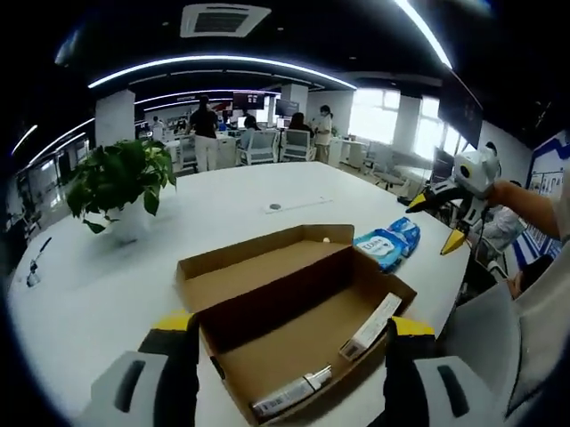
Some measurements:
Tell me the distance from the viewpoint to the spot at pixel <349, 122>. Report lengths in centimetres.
462.1 centimetres
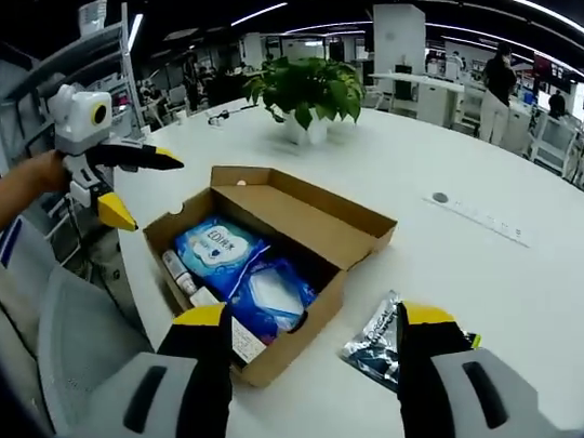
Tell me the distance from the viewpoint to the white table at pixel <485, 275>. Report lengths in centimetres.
26.8 centimetres
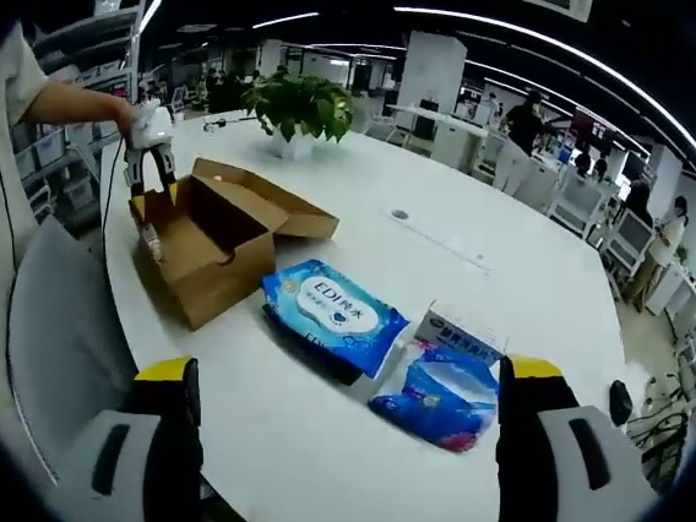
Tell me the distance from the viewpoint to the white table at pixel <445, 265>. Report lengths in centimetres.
47.9 centimetres
